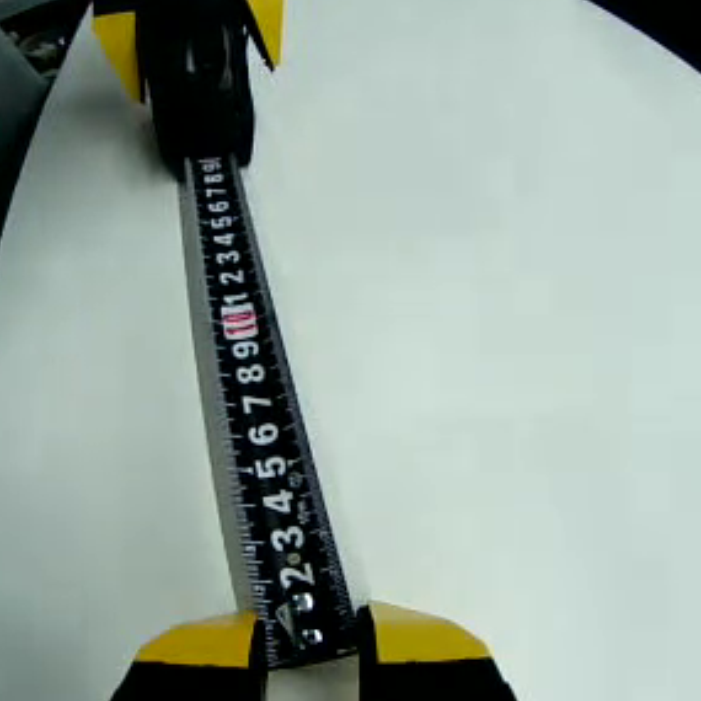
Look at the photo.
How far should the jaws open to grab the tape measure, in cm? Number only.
2.6
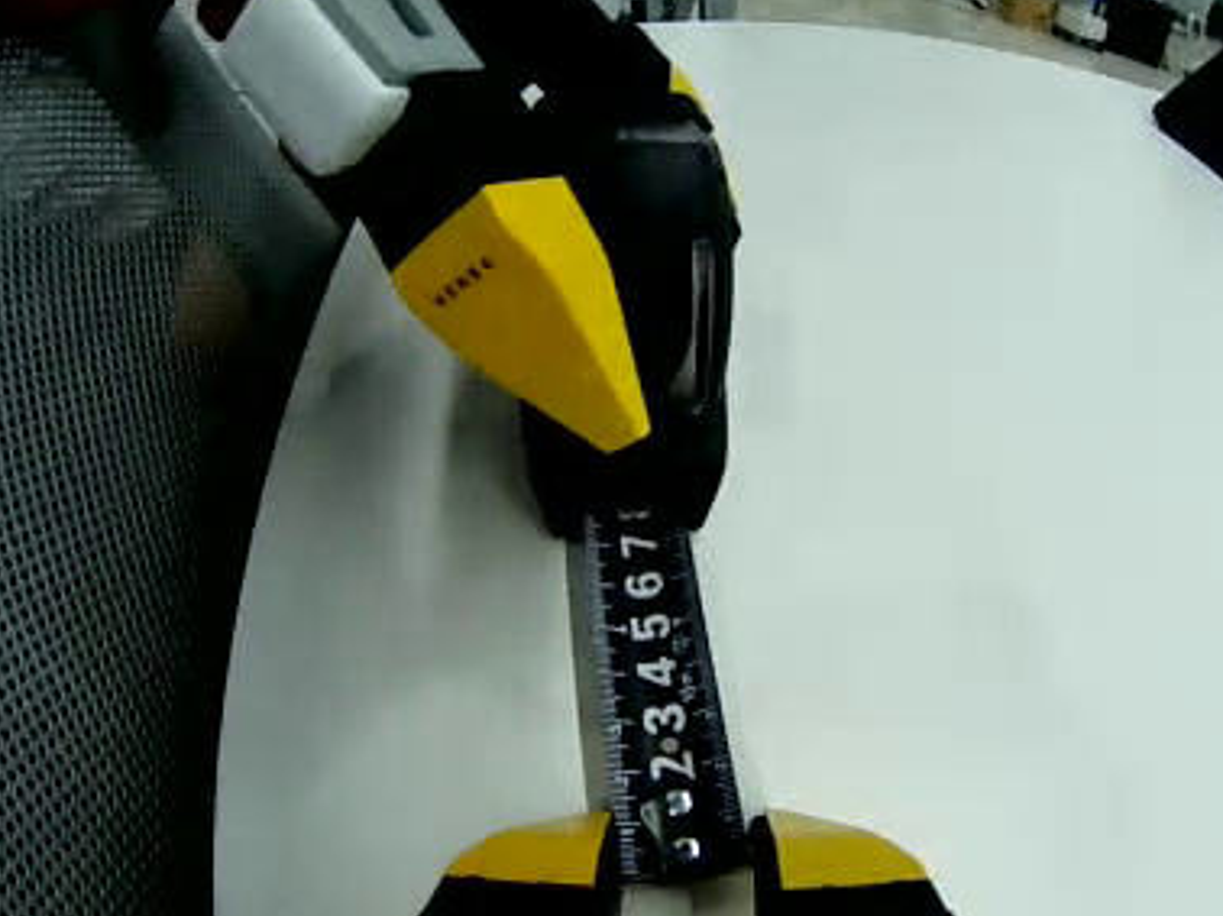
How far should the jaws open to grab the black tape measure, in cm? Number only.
2.4
